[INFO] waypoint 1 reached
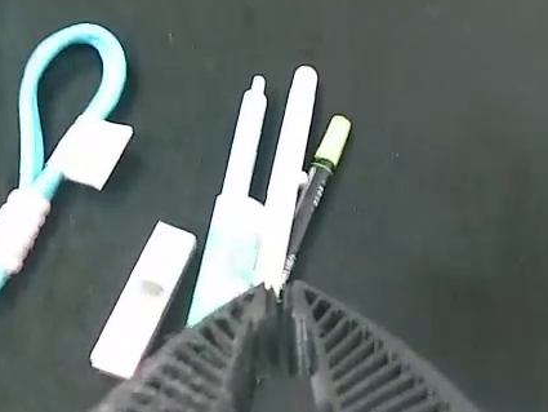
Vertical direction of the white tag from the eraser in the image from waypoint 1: up
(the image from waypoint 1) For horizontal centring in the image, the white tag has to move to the right.
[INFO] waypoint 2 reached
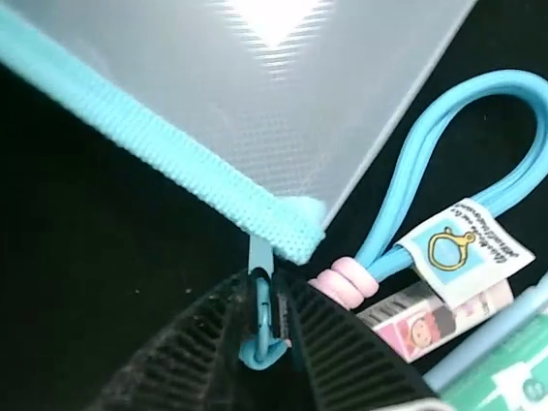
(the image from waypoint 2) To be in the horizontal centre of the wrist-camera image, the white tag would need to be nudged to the left.
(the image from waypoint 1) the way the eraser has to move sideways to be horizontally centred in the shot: right.
